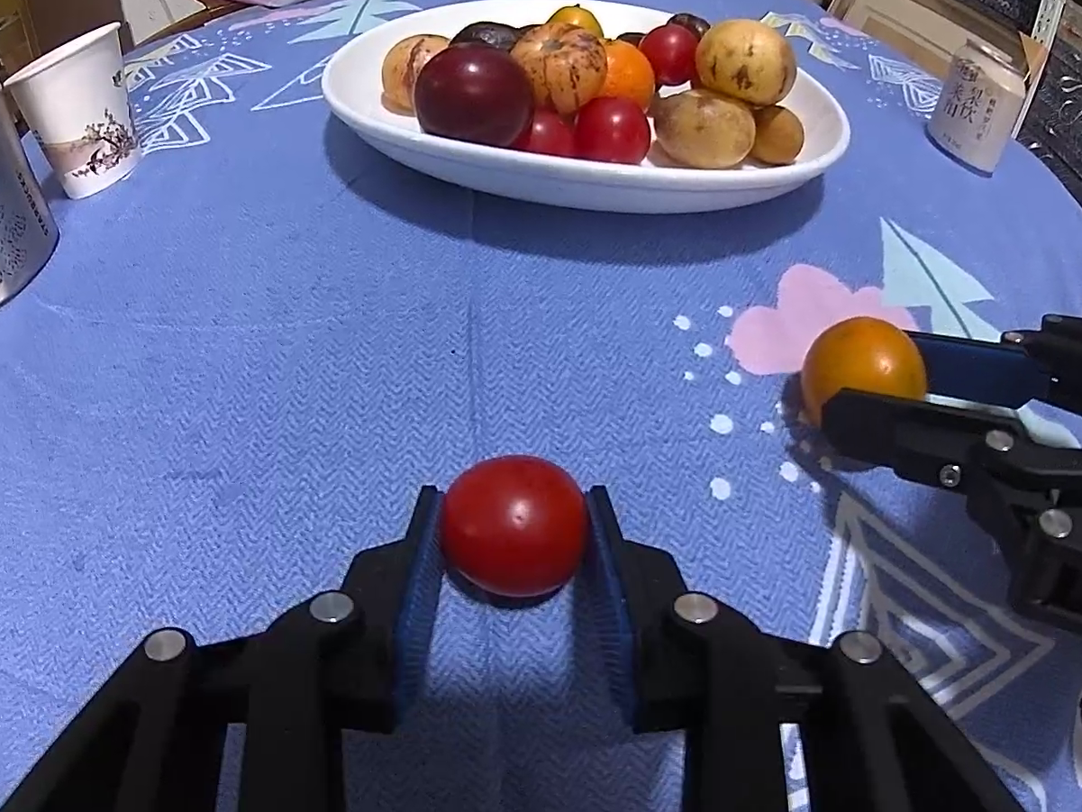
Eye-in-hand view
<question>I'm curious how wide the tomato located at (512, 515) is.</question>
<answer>31 mm</answer>
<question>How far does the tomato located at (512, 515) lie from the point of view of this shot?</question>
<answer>105 mm</answer>
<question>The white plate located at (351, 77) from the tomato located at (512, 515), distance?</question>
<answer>234 mm</answer>
